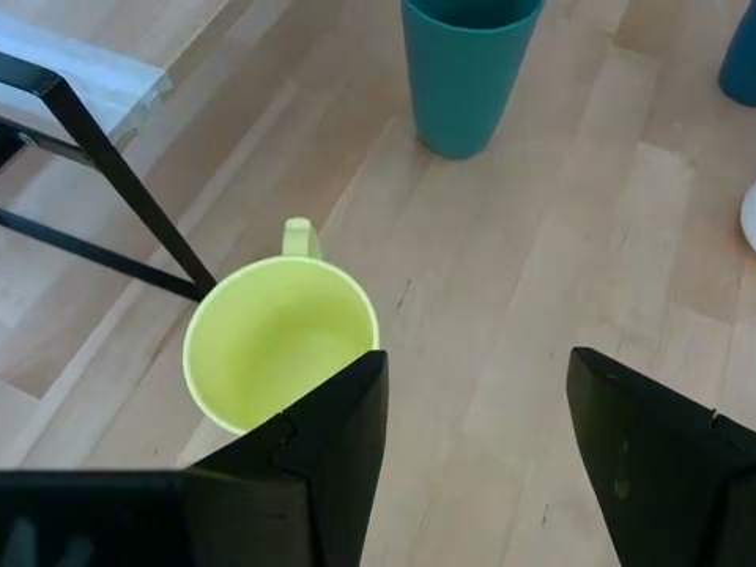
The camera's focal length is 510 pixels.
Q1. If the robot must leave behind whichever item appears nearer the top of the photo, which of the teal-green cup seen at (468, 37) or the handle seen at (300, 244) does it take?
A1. the handle

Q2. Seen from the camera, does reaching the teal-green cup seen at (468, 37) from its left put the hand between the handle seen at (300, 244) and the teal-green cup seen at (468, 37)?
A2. yes

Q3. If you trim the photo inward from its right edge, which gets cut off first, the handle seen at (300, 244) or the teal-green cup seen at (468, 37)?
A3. the teal-green cup

